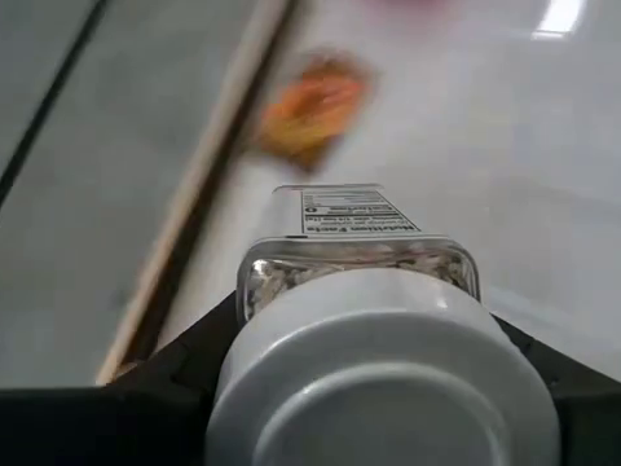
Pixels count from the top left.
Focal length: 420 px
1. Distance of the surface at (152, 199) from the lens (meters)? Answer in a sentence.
The depth is 1.43 meters.
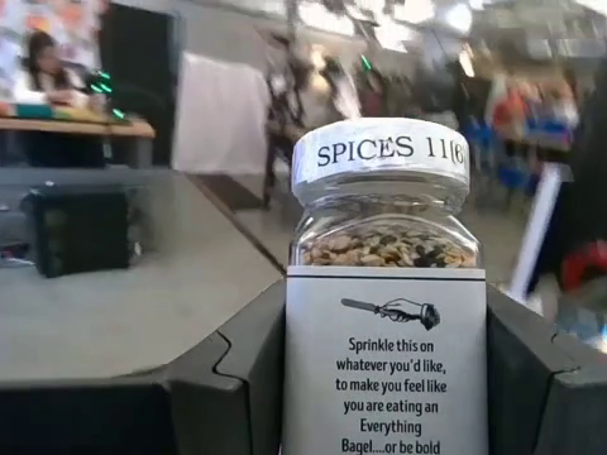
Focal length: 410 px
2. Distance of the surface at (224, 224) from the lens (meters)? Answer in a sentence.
The depth is 3.71 meters.
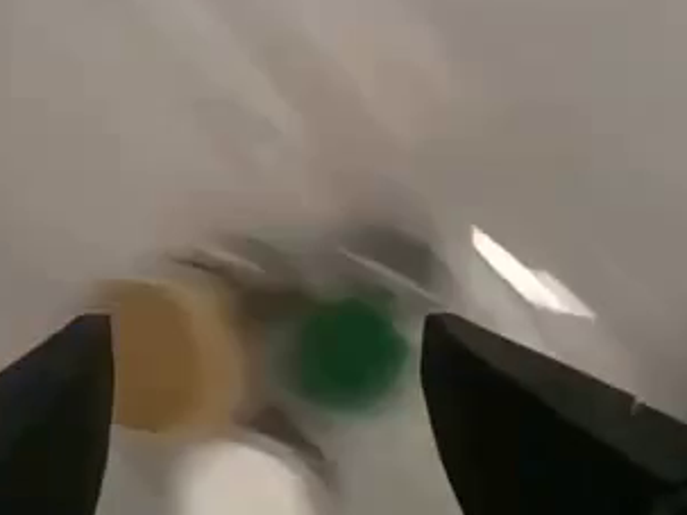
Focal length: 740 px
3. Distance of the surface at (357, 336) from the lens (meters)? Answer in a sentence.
The depth is 0.32 meters.
